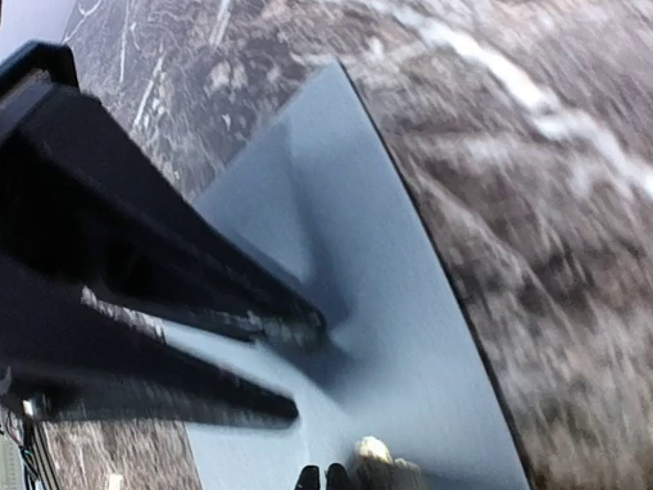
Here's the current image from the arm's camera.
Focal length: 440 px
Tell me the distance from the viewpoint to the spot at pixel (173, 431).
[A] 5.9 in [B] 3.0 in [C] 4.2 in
[A]
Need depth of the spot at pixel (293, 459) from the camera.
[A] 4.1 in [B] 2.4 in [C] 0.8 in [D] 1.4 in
[A]
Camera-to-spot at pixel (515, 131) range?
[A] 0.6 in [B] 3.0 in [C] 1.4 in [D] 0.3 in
[B]
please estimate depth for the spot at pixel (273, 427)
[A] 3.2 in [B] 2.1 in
[A]
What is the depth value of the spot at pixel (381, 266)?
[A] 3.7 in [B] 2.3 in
[A]
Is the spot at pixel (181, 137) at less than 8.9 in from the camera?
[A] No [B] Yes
[B]
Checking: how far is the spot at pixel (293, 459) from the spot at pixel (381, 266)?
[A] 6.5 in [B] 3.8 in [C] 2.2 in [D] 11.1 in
[C]
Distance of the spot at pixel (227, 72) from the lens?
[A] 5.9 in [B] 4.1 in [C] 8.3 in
[A]
